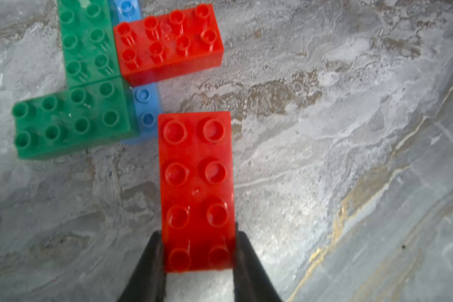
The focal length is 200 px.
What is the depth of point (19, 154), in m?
0.11
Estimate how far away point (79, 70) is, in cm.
11.1
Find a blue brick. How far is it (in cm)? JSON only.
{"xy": [127, 11], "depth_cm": 14.0}
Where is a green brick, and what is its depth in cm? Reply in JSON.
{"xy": [88, 20], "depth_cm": 12.1}
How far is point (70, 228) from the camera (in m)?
0.14
